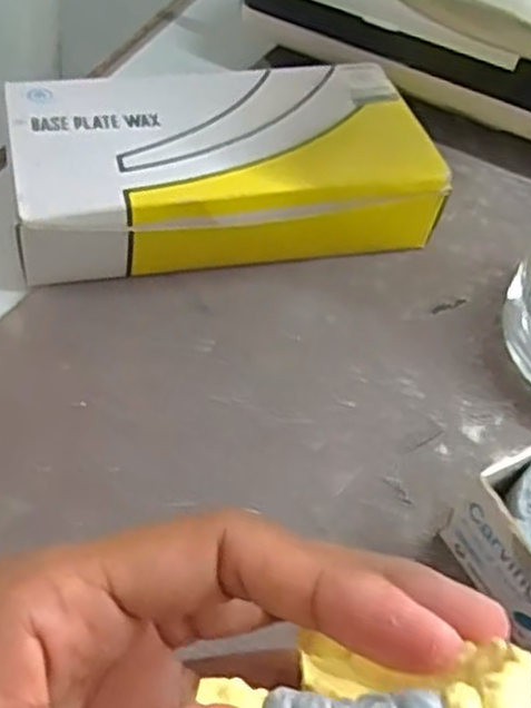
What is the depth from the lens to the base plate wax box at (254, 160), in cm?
30.4
